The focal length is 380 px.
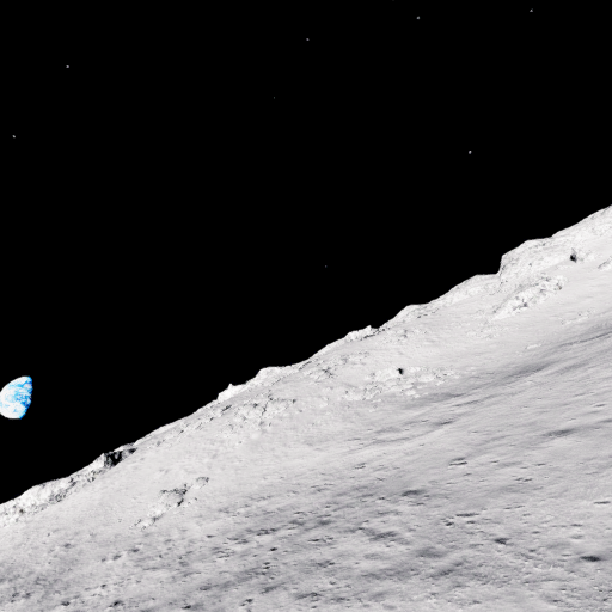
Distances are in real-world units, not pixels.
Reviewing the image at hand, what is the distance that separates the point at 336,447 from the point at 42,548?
74.6 feet

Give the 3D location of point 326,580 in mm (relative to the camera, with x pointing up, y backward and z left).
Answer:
(-8329, -11724, -681)

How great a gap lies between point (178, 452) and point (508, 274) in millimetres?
55176

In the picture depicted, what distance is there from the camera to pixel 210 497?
2710 centimetres

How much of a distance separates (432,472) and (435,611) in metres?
7.93

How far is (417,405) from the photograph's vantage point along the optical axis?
29.2m

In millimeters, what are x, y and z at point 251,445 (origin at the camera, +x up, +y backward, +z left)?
(-11972, -33474, 4516)

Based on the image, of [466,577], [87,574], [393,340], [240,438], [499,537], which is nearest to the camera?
[466,577]

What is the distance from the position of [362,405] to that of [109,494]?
24.1 metres

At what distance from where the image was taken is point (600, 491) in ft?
34.2

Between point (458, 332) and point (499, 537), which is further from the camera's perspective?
point (458, 332)

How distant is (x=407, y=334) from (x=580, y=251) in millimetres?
27854

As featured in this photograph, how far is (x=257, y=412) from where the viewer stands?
3934 centimetres

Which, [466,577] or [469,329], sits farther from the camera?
[469,329]

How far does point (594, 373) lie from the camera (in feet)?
65.4

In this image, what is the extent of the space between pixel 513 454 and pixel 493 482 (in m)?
2.16

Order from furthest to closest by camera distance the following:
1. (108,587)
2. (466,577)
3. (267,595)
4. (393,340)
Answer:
(393,340)
(108,587)
(267,595)
(466,577)

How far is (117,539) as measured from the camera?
85.4ft

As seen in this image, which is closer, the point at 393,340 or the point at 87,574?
the point at 87,574

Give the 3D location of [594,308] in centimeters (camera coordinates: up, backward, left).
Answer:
(-39, -3782, -3035)

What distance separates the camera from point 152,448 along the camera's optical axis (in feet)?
147

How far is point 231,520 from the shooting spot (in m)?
21.7

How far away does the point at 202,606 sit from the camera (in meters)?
13.4
